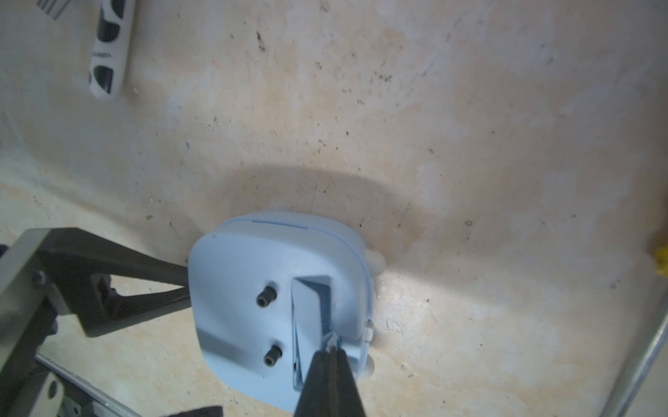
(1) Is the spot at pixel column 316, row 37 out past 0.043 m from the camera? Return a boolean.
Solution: True
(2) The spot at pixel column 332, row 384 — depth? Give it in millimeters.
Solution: 73 mm
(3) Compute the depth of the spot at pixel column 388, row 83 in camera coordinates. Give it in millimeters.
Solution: 102 mm
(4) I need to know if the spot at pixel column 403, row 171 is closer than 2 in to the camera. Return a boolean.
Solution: False
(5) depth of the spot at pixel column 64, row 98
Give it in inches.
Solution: 6.3 in
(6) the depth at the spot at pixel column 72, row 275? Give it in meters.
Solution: 0.118 m
